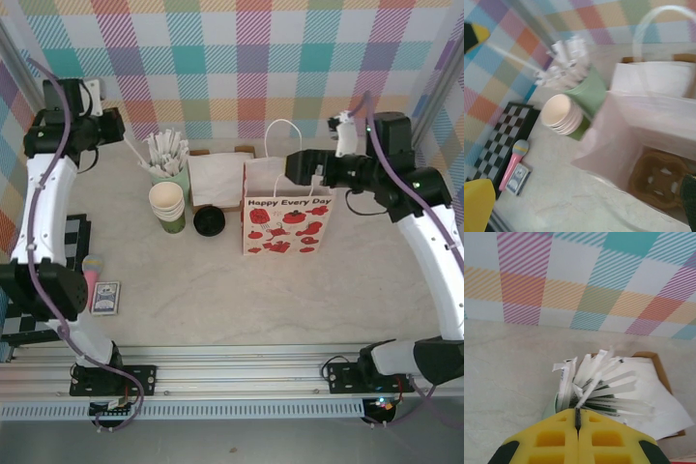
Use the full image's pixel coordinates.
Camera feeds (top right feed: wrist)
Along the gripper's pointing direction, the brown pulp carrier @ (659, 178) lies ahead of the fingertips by 25.1 centimeters.
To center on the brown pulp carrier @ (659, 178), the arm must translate right.
